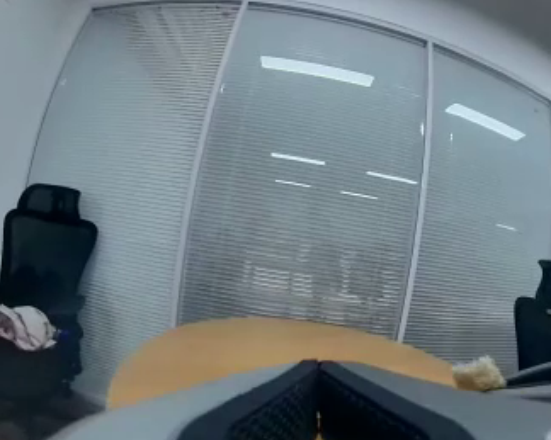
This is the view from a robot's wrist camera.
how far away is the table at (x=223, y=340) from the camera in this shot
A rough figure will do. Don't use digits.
seventy-seven centimetres
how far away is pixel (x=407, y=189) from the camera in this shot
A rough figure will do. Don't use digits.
one hundred seventeen centimetres
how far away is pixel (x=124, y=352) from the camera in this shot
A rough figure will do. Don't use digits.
one hundred nineteen centimetres
